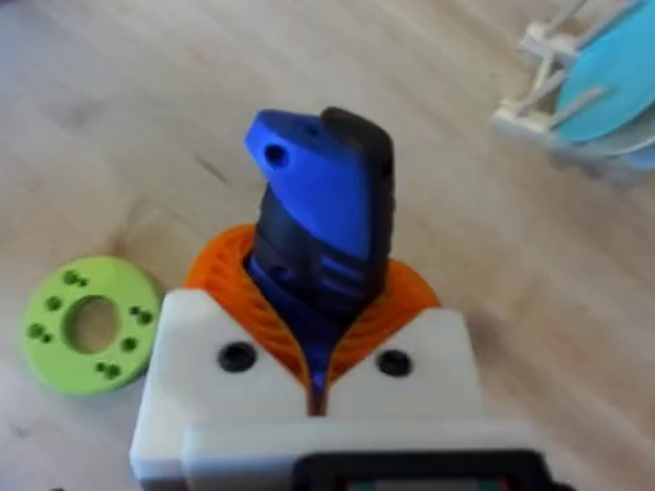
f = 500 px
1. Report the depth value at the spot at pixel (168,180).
35.8 centimeters
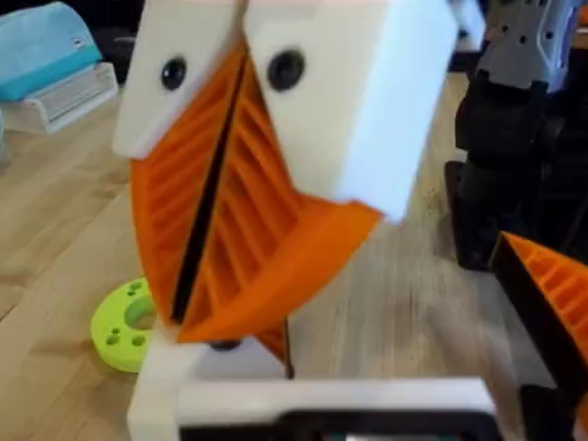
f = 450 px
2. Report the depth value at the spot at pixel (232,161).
13.1 centimeters
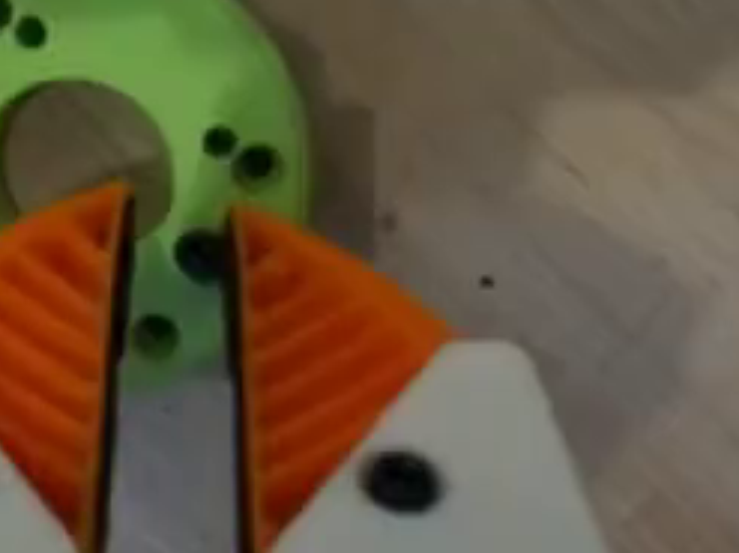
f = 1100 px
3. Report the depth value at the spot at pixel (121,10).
19.2 centimeters
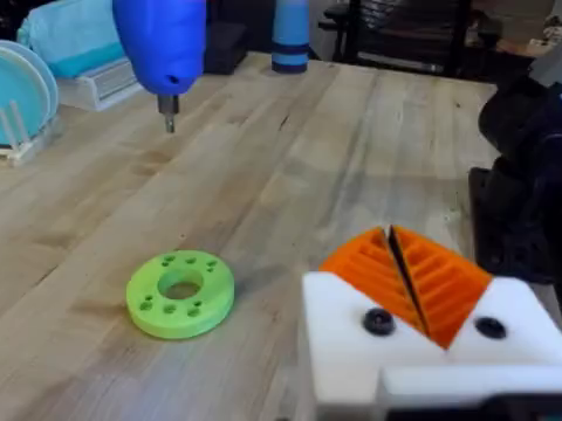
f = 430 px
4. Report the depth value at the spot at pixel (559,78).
37.6 centimeters
